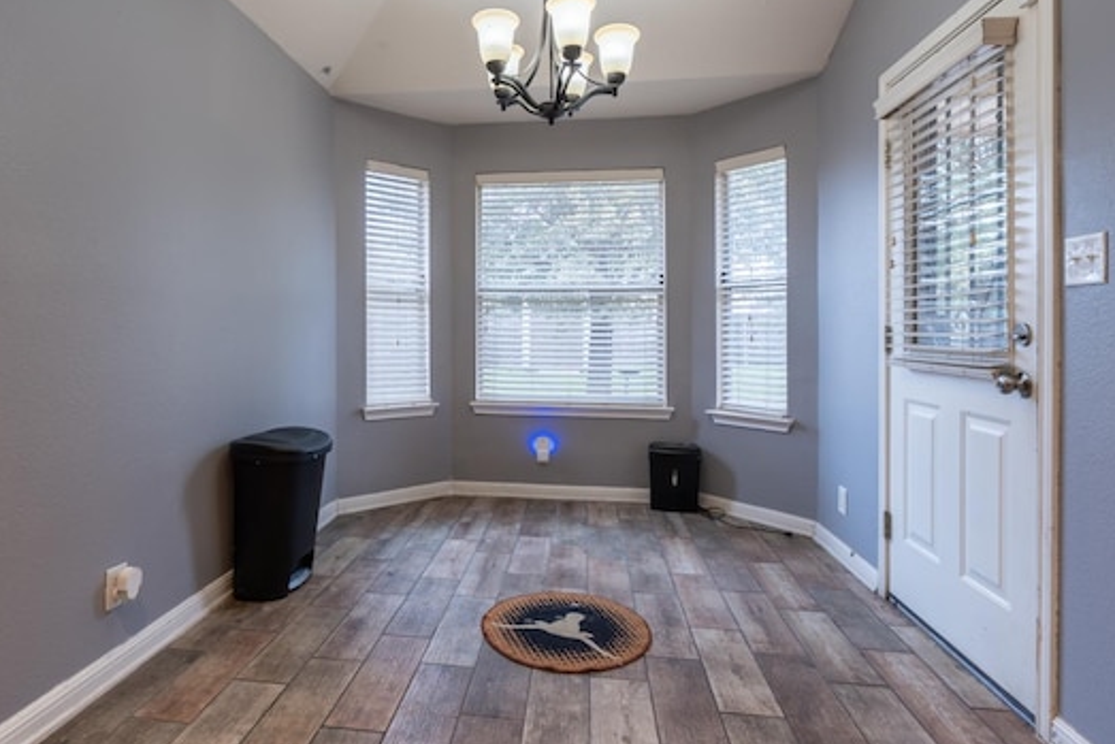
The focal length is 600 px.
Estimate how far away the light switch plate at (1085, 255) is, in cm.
153.0
